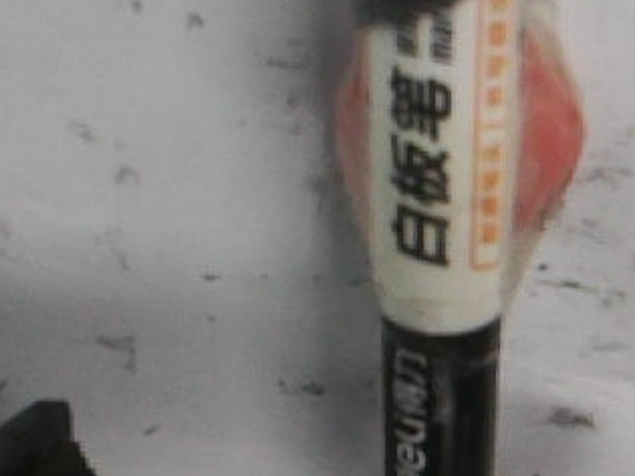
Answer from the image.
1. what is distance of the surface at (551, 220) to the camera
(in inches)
I'd estimate 4.7 in.
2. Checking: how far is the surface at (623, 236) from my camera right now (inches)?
Depth: 5.1 in.
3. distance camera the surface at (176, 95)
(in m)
That's 0.128 m.
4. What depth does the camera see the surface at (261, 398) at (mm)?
The camera is 152 mm from the surface at (261, 398).
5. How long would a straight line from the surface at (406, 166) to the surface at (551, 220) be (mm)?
Approximately 27 mm.
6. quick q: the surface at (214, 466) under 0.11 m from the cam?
Nope
